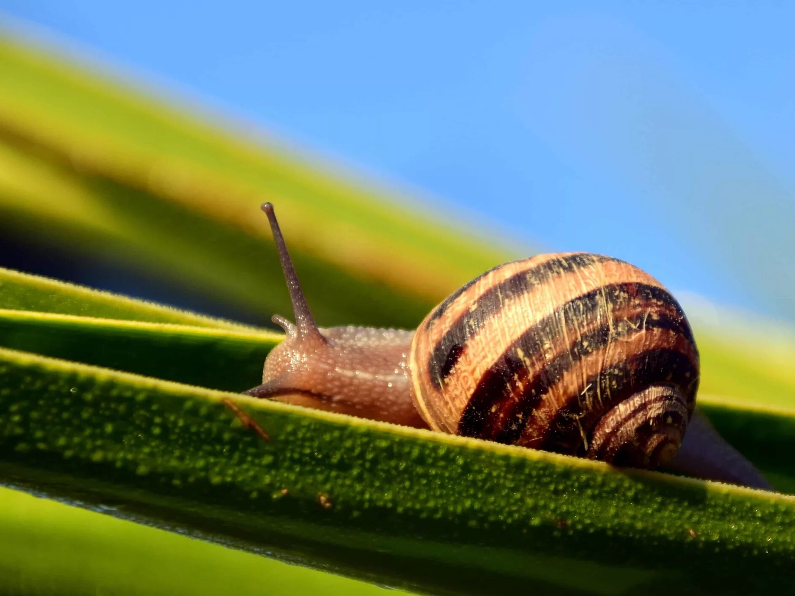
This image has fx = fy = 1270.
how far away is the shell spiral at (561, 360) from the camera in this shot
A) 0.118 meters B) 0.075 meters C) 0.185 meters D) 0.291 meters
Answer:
A)
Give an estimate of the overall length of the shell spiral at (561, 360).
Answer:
0.027 meters
